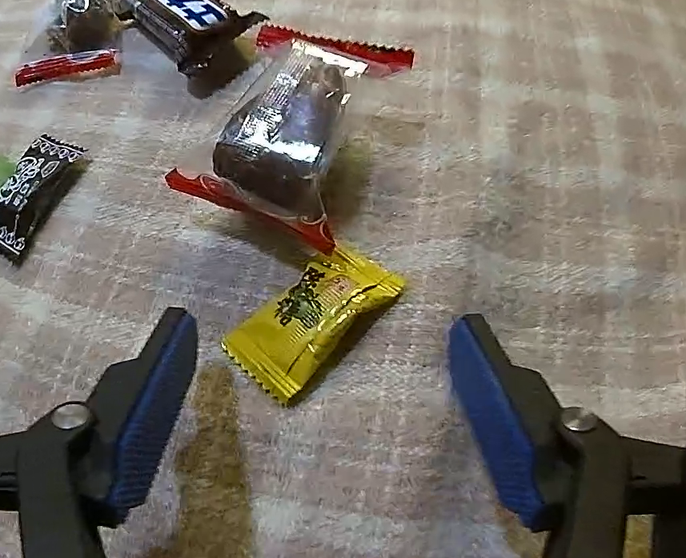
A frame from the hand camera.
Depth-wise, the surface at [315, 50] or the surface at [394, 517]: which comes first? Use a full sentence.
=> Looking at the surface at [315, 50] and the surface at [394, 517], what sits nearer the lens is the surface at [394, 517].
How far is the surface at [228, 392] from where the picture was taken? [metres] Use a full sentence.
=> Looking through the camera, the surface at [228, 392] is about 0.13 m away.
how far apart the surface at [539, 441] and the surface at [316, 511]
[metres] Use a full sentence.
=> The surface at [316, 511] lies at a distance from the surface at [539, 441] of about 0.06 m.
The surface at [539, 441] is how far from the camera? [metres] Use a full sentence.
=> The z-distance from the camera to the surface at [539, 441] is 0.08 m.
